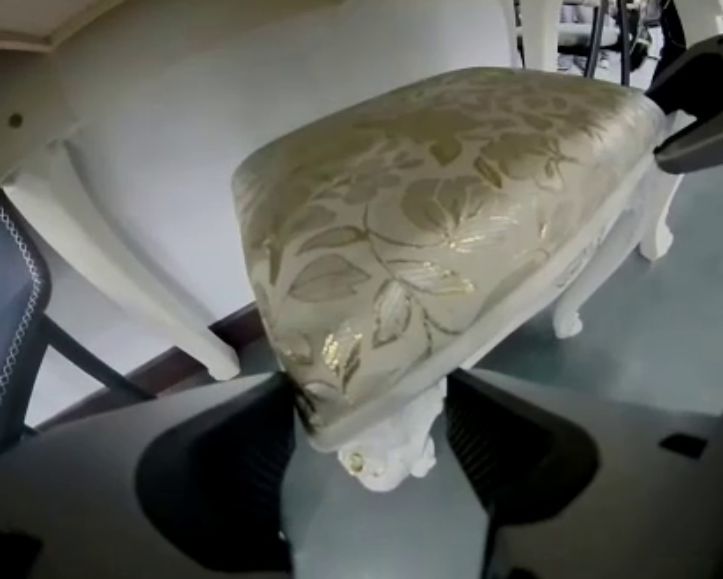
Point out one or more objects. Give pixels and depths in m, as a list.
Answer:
- table leg [138, 291]: 0.321 m
- stool [440, 205]: 0.089 m

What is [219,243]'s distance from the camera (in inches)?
16.90

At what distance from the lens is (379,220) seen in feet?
0.306

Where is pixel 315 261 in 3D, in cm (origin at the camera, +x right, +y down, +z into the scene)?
(-1.7, -1.0, 9.7)

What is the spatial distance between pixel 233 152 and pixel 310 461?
1.664 feet

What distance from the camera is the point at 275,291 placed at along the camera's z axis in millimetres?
91

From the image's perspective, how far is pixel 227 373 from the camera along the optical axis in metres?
0.516

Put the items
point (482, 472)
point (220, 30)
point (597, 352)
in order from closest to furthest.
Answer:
point (482, 472)
point (220, 30)
point (597, 352)

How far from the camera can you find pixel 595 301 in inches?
16.29

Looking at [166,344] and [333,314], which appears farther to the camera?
[166,344]

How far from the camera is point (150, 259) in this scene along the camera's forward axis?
0.378 meters

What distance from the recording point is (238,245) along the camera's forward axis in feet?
1.476

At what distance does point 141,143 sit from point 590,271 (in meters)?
0.657

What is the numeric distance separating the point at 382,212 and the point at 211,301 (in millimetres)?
502

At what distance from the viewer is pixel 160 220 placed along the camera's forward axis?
35.8 centimetres

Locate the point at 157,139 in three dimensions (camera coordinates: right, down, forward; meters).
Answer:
(-0.300, -0.205, 0.291)
